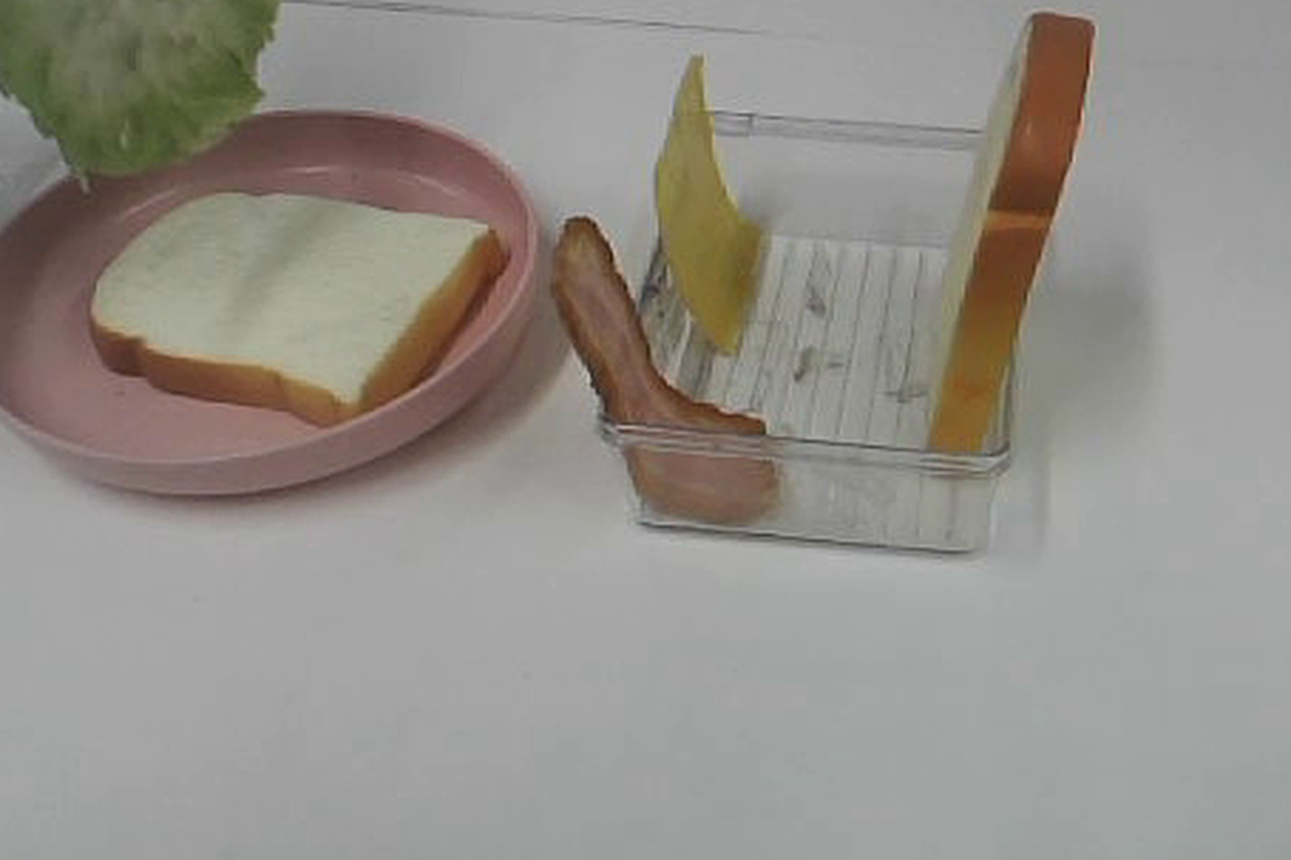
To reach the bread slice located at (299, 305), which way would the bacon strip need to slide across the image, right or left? left
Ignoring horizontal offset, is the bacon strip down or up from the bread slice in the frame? down
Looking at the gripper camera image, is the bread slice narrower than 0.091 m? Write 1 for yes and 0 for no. 0
